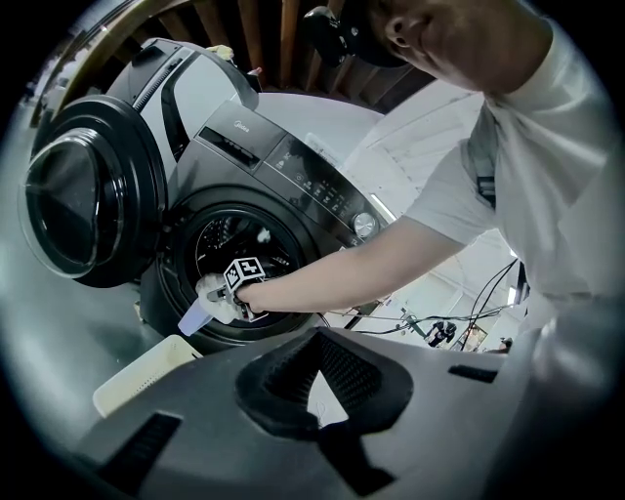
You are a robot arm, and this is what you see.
- which is deeper the surface at x=339, y=302 or the surface at x=283, y=161
a: the surface at x=283, y=161 b: the surface at x=339, y=302
- a
- which is deeper the surface at x=398, y=164 or the surface at x=372, y=307
a: the surface at x=372, y=307 b: the surface at x=398, y=164
- b
- which is deeper the surface at x=441, y=277 or the surface at x=396, y=158
a: the surface at x=441, y=277 b: the surface at x=396, y=158
- a
- Less than 0.57 m between the lens and the surface at x=308, y=116?
a: No b: Yes
- a
- What distance is there between the surface at x=339, y=302 and the surface at x=308, y=116?
a: 0.92 m b: 1.85 m c: 0.46 m
- b
- Measure how far the surface at x=396, y=158 and the surface at x=372, y=307 are from each other.
a: 2.62 m b: 1.39 m c: 4.92 m
- a
